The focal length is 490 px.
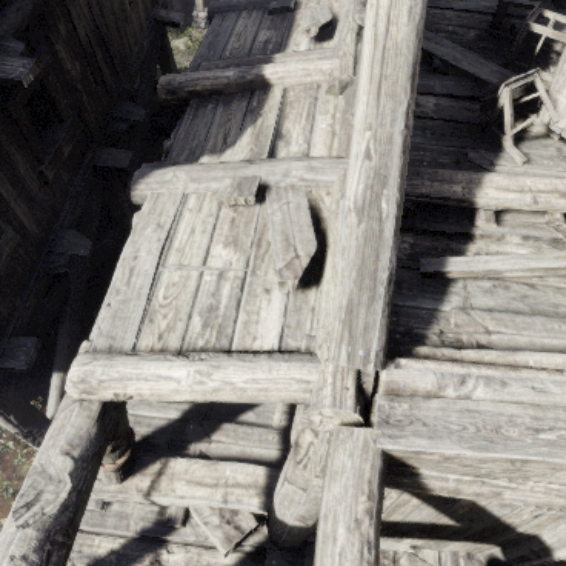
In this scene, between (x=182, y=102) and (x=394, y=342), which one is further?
(x=182, y=102)

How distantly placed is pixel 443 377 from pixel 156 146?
12.6 m

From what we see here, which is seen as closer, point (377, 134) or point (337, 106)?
point (377, 134)

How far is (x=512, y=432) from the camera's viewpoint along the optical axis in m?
3.41

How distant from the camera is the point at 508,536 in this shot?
4759 mm

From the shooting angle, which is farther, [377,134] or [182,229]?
[182,229]

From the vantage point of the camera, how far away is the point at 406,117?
11.7 feet

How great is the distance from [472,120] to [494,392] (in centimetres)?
314

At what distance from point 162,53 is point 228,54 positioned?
21.1 ft

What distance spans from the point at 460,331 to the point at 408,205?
51.9 inches

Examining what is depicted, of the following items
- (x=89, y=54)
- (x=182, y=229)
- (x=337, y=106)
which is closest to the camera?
(x=182, y=229)

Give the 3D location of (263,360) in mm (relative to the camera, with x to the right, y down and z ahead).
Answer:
(-135, 602, 3889)

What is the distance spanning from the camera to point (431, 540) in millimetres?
5390

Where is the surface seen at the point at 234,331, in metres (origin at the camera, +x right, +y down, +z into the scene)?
(-0.40, 0.41, 4.26)

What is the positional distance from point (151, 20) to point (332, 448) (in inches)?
431

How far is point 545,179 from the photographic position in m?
4.69

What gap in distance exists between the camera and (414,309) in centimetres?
422

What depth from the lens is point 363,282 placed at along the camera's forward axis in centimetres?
352

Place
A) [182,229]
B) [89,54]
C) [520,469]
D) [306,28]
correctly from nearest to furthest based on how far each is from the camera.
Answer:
[520,469]
[182,229]
[306,28]
[89,54]

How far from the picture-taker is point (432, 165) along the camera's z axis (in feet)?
16.0

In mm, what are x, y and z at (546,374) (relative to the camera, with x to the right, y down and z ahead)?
(2011, 692, 3637)

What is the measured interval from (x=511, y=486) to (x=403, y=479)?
0.80m

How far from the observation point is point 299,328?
4.15 m
